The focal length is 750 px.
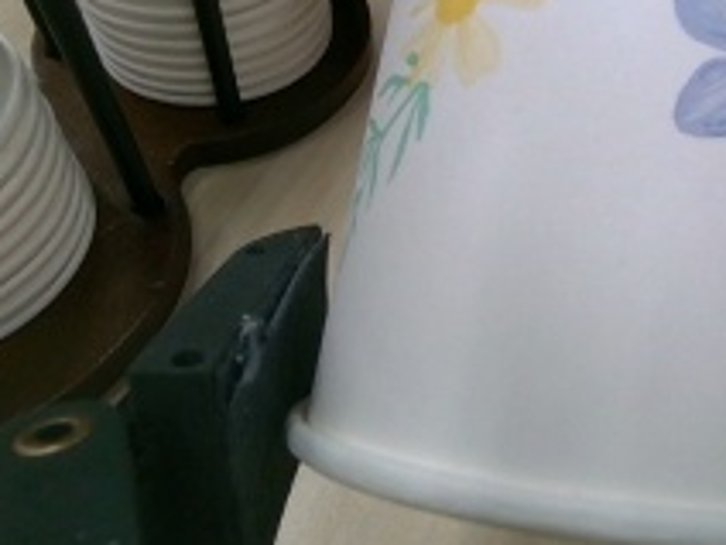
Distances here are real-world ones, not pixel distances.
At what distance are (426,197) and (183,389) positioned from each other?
0.026 meters

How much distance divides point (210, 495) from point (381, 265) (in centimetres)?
2.4

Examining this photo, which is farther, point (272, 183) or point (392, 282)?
point (272, 183)

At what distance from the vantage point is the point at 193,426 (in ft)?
0.216

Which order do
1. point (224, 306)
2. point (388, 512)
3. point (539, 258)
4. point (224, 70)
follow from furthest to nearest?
point (224, 70) > point (388, 512) > point (224, 306) > point (539, 258)

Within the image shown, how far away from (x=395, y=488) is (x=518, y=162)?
0.086 feet

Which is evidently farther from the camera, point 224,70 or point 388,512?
point 224,70

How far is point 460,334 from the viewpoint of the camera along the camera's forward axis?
5.6 cm

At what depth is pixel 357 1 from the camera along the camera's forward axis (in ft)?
0.845

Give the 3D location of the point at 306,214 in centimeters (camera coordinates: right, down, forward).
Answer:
(-1.6, -1.7, 22.2)

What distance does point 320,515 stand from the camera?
6.82 inches

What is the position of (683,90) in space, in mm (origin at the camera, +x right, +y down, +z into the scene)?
(25, -14, 53)

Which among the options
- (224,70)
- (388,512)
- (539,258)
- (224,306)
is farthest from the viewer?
(224,70)

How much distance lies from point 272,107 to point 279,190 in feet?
0.084

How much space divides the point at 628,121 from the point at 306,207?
0.174 meters

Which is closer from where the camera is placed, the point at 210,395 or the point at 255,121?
the point at 210,395

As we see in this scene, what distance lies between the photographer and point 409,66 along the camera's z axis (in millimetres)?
67

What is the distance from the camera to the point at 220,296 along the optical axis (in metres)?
0.079

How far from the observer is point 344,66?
0.789 ft

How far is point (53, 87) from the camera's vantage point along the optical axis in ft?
0.791

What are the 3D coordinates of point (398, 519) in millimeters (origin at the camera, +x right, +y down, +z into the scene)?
(9, 55, 171)

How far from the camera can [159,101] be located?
23.3 centimetres
